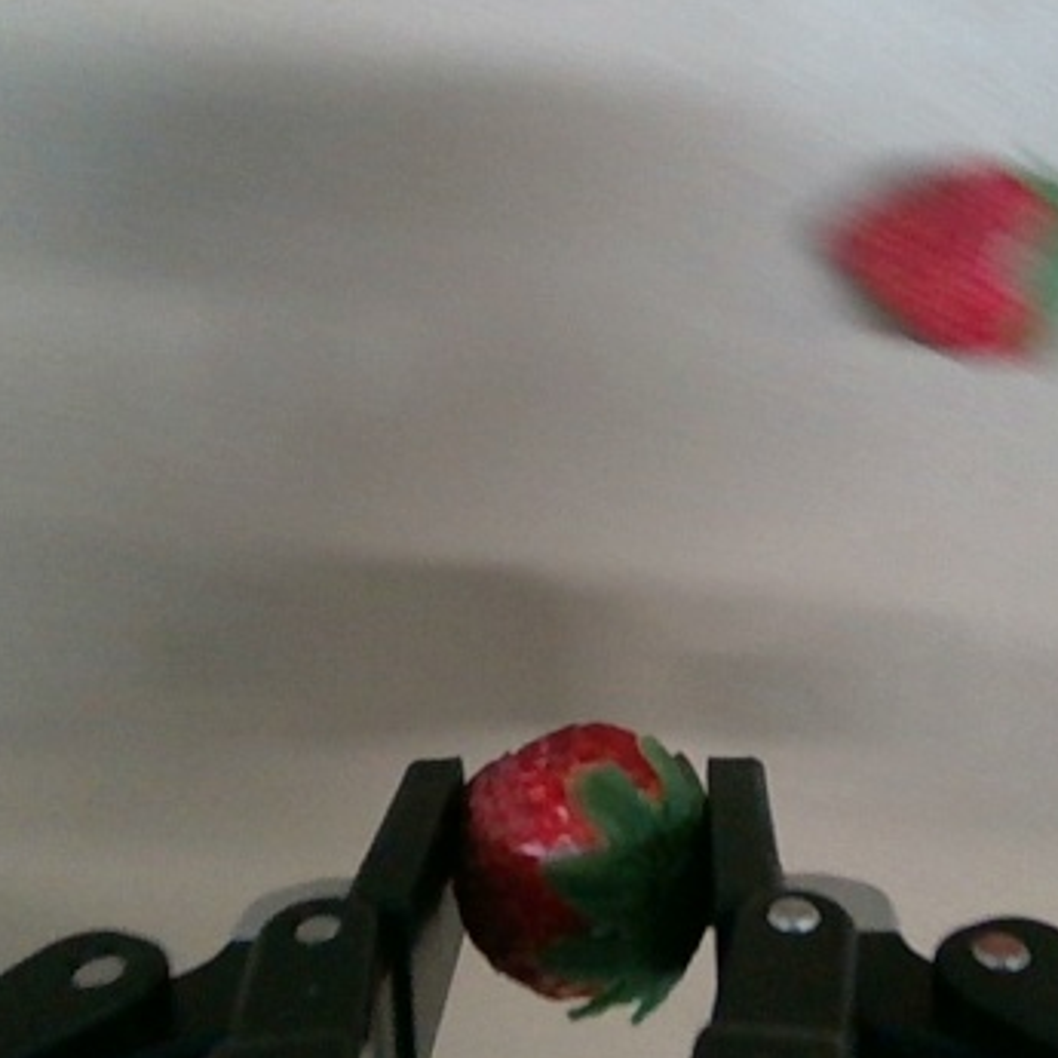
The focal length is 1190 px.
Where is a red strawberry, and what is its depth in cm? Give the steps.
Position in the image: (584, 890)
Edges: (458, 872), (706, 872)
Size in pixels = 706 - 458 = 248 px
Real size ≈ 2.8 cm
Distance = focal length * real size / size in pixels = 1190 * 2.8 / 248 = 13.4 cm
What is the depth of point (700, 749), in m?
0.212
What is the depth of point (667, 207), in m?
0.189
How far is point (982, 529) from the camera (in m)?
0.202
